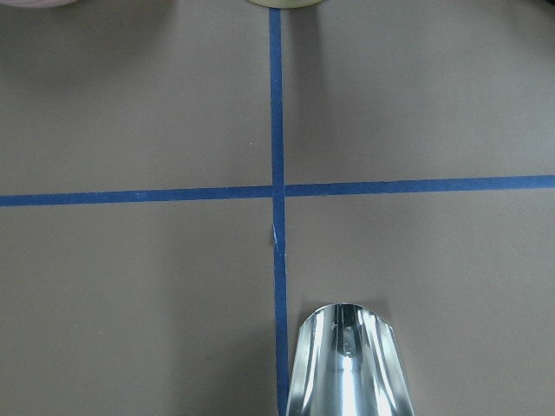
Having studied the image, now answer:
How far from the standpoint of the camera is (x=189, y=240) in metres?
0.344

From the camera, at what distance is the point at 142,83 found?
0.356 meters

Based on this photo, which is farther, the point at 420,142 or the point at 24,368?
the point at 24,368

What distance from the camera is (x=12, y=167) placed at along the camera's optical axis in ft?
1.196

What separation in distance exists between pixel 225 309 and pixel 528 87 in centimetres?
30.7

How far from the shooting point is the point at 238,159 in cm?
34.3

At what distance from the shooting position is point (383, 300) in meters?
0.326

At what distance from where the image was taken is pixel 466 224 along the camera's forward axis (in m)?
0.322

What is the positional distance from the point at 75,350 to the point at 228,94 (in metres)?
0.260

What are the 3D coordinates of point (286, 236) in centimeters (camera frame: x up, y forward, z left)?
(-2.5, 33.6, -0.7)

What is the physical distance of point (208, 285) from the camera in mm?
341

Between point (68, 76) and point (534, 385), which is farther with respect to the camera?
point (68, 76)

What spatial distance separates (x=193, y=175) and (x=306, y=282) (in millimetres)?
133

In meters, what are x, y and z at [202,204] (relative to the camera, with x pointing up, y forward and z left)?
(0.002, 0.345, 0.065)

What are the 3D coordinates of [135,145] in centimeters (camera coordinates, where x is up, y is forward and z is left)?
(5.4, 35.4, 12.6)

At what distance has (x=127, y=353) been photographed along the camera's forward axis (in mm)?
345

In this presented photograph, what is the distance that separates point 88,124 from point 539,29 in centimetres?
39.0

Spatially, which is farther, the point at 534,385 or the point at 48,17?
the point at 48,17

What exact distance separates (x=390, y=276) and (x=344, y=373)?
8.3 cm

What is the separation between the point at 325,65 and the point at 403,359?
0.824 feet

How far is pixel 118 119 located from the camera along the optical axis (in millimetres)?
356
